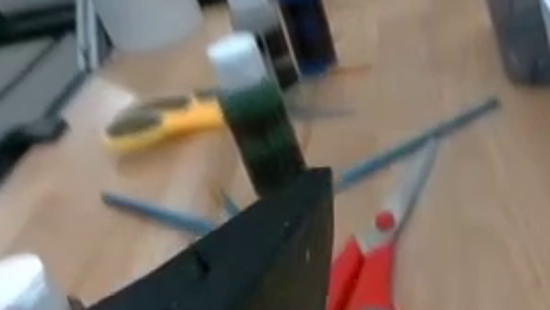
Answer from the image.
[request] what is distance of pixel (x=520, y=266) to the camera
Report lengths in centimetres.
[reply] 29.9 cm
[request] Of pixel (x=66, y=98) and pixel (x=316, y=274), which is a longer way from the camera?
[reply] pixel (x=66, y=98)
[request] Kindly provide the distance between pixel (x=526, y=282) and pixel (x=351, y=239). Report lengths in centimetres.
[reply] 9.0 cm
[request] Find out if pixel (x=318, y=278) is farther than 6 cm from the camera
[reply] yes
